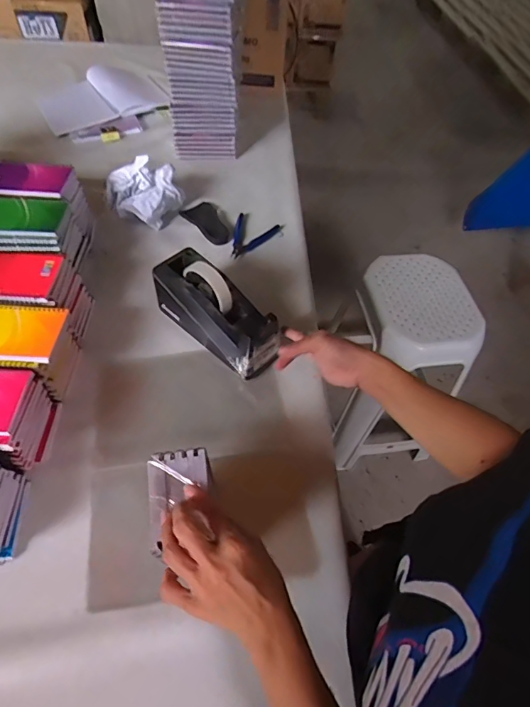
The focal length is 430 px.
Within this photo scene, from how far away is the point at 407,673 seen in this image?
262 mm

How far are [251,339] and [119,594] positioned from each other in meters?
0.33

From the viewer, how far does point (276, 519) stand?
0.53 metres

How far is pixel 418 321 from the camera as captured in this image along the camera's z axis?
3.387 feet

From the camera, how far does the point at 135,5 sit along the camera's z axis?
1565 mm

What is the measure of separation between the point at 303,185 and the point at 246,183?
5.018ft

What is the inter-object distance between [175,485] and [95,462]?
0.613ft

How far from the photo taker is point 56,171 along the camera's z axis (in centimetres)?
69.9

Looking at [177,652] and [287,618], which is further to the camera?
[177,652]

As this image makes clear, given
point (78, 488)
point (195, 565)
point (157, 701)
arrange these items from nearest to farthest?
point (195, 565) → point (157, 701) → point (78, 488)

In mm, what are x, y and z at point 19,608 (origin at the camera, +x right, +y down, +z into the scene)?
(-259, 269, 457)

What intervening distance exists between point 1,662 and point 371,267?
99.8 centimetres

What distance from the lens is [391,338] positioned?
1.03m

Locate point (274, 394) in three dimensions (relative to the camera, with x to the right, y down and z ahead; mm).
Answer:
(13, 57, 601)

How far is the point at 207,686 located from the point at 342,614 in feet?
0.51

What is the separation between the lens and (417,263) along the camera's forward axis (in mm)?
1127

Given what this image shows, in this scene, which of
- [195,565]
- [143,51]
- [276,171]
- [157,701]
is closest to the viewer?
[195,565]

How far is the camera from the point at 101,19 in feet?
5.29

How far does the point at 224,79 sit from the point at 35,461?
73.4 cm

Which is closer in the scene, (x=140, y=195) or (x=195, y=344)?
(x=195, y=344)

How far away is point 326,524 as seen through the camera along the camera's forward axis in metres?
0.53

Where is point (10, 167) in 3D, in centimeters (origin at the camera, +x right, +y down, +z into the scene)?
(-41.4, -30.2, 70.5)
